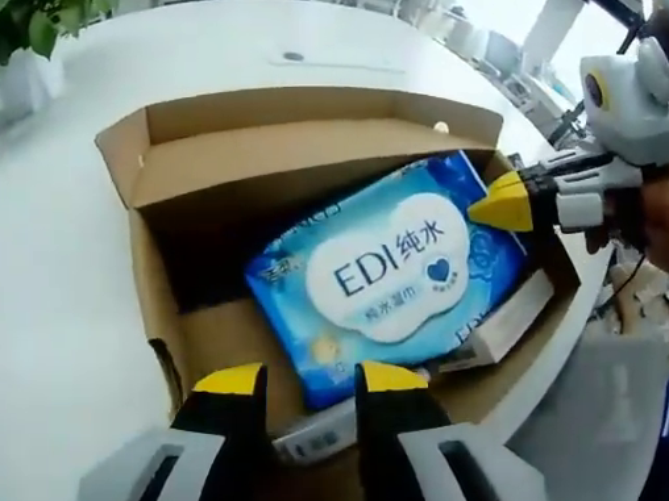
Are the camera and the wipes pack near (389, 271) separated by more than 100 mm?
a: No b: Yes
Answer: b
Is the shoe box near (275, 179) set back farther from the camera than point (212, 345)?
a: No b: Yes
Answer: a
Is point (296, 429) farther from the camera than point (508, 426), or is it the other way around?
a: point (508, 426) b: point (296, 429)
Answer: a
